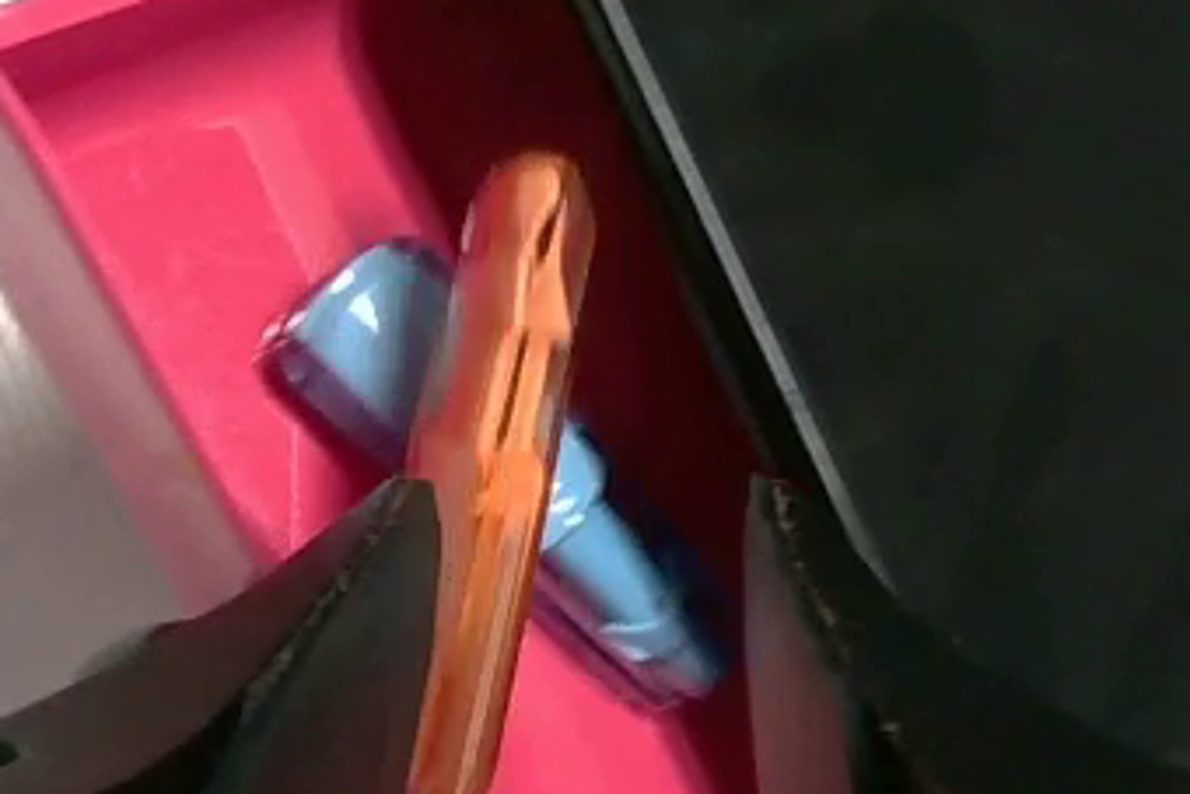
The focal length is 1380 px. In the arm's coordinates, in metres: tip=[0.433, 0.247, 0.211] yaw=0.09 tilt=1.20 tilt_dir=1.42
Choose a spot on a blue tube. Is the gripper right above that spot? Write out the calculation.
Blue tube: at (348, 341)
Where the gripper would land: (533, 525)
Offset right in the image ≈ -0.014 m
Offset up in the image ≈ 0.026 m
Image right, in the arm's axes = (cos(yaw), sin(yaw)) = (cos(0.09), sin(0.09)) = (0.996, 0.090)
Image up, in the arm's axes = (-sin(yaw), cos(yaw)) = (-0.090, 0.996)
Move = offset right · image right + offset up · image up = -0.014 · (0.996, 0.090) + 0.026 · (-0.090, 0.996) = (-0.016, 0.025) m
Goal = tip + move = (0.433, 0.247) + (-0.016, 0.025) = (0.417, 0.272) m
Distance to move = √((-0.016)² + 0.025²) = 0.030 m
Lined up (within 0.02 m)? 0.030 ≥ 0.02, so no
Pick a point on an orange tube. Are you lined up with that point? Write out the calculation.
Orange tube: at (495, 445)
Where the gripper would land: (533, 525)
Offset right in the image ≈ -0.005 m
Offset up in the image ≈ 0.009 m
Image right, in the arm's axes = (cos(yaw), sin(yaw)) = (cos(0.09), sin(0.09)) = (0.996, 0.090)
Image up, in the arm's axes = (-sin(yaw), cos(yaw)) = (-0.090, 0.996)
Move = offset right · image right + offset up · image up = -0.005 · (0.996, 0.090) + 0.009 · (-0.090, 0.996) = (-0.006, 0.009) m
Goal = tip + move = (0.433, 0.247) + (-0.006, 0.009) = (0.427, 0.256) m
Distance to move = √((-0.006)² + 0.009²) = 0.011 m
Lined up (within 0.02 m)? 0.011 < 0.02, so yes
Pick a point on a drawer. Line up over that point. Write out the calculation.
Drawer: at (50, 253)
Where the gripper would land: (533, 525)
Offset right in the image ≈ -0.054 m
Offset up in the image ≈ 0.028 m
Image right, in the arm's axes = (cos(yaw), sin(yaw)) = (cos(0.09), sin(0.09)) = (0.996, 0.090)
Image up, in the arm's axes = (-sin(yaw), cos(yaw)) = (-0.090, 0.996)
Move = offset right · image right + offset up · image up = -0.054 · (0.996, 0.090) + 0.028 · (-0.090, 0.996) = (-0.056, 0.023) m
Goal = tip + move = (0.433, 0.247) + (-0.056, 0.023) = (0.377, 0.270) m
Distance to move = √((-0.056)² + 0.023²) = 0.061 m
Lined up before moving (within 0.02 m)? 0.061 ≥ 0.02, so no
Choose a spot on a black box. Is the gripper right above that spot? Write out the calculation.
Black box: at (1030, 131)
Where the gripper would land: (533, 525)
Offset right in the image ≈ 0.076 m
Offset up in the image ≈ 0.063 m
Image right, in the arm's axes = (cos(yaw), sin(yaw)) = (cos(0.09), sin(0.09)) = (0.996, 0.090)
Image up, in the arm's axes = (-sin(yaw), cos(yaw)) = (-0.090, 0.996)
Move = offset right · image right + offset up · image up = 0.076 · (0.996, 0.090) + 0.063 · (-0.090, 0.996) = (0.070, 0.070) m
Goal = tip + move = (0.433, 0.247) + (0.070, 0.070) = (0.503, 0.317) m
Distance to move = √(0.070² + 0.070²) = 0.099 m
Lined up (within 0.02 m)? 0.099 ≥ 0.02, so no
